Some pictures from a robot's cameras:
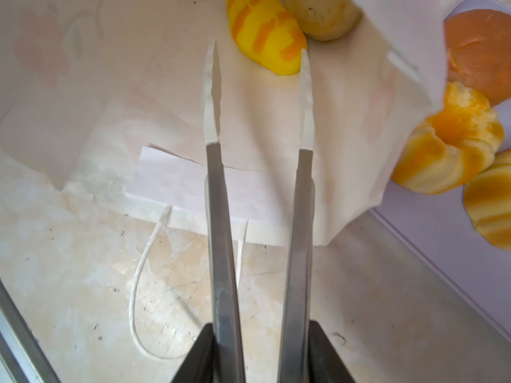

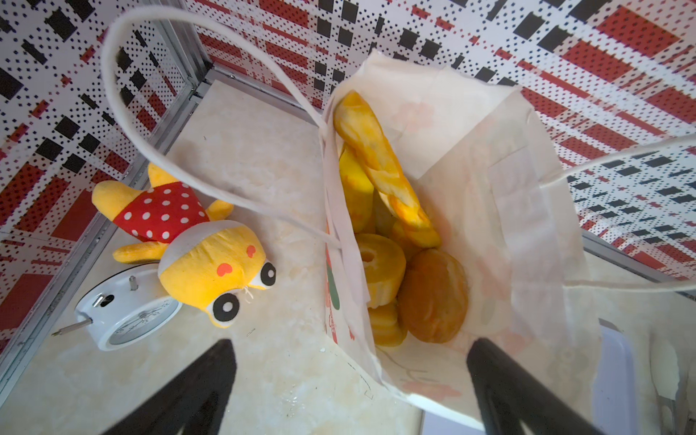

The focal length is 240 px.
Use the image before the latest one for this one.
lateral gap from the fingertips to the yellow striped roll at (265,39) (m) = right: 0.01
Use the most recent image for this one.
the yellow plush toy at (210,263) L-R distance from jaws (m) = left: 0.16
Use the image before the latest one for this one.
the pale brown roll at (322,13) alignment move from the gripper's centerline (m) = right: 0.07 and up: 0.13
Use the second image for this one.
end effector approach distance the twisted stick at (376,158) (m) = 0.13
